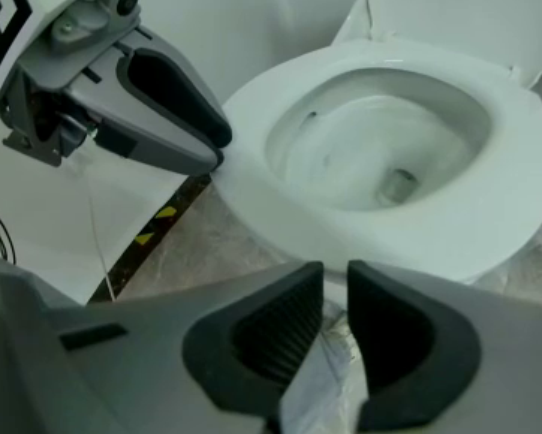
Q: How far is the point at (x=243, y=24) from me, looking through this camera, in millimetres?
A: About 647 mm from the camera.
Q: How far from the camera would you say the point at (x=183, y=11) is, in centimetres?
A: About 51 cm from the camera.
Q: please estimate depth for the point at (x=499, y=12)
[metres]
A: About 0.13 m.
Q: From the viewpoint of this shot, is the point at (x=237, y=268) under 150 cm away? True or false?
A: true
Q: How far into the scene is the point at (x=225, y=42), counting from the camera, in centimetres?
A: 65 cm from the camera.
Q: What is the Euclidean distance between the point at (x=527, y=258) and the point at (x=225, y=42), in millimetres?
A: About 1226 mm, straight-line.
